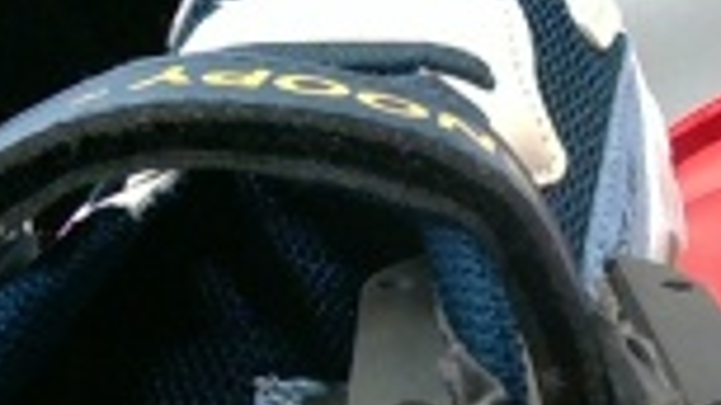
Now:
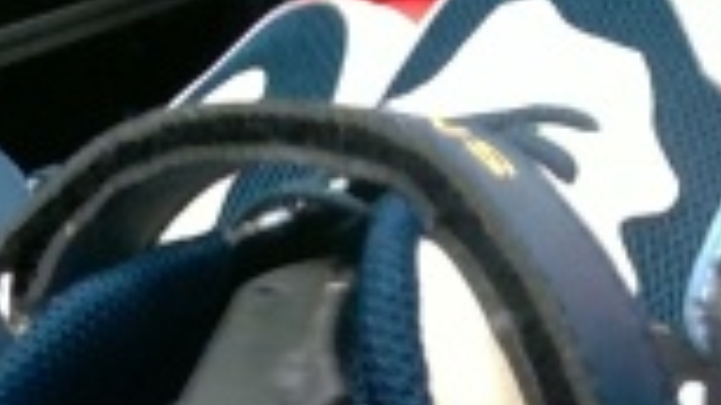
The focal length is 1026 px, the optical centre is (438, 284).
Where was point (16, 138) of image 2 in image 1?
out of view
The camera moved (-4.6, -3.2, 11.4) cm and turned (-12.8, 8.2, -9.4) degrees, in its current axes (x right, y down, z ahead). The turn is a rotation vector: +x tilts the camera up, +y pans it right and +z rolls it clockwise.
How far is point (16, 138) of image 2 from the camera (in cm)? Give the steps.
Same point in image 1: out of view, so can't triangulate
Depth ≈ 115.7 cm
